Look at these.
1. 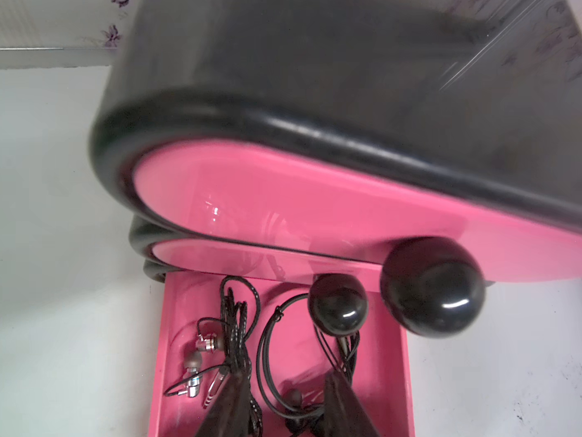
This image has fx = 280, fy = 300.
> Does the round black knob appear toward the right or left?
Right.
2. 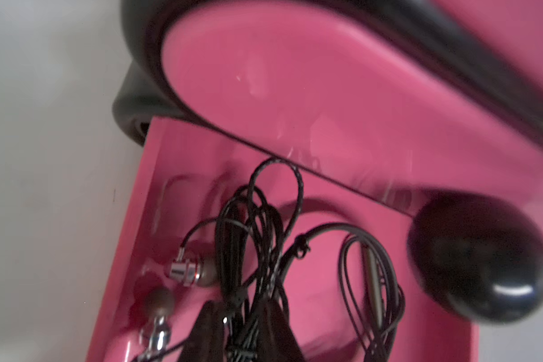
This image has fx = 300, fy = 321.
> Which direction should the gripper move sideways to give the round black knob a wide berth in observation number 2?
Left.
